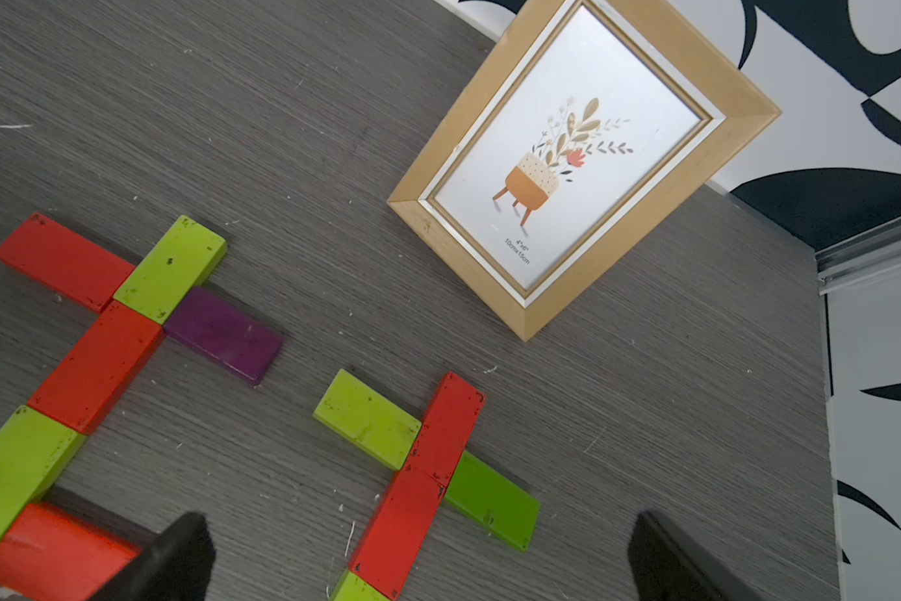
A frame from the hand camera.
> Depth to the purple block @ <207, 324>, please.
9.8 inches
> From end to end, how long is the purple block @ <207, 324>?
2.3 inches
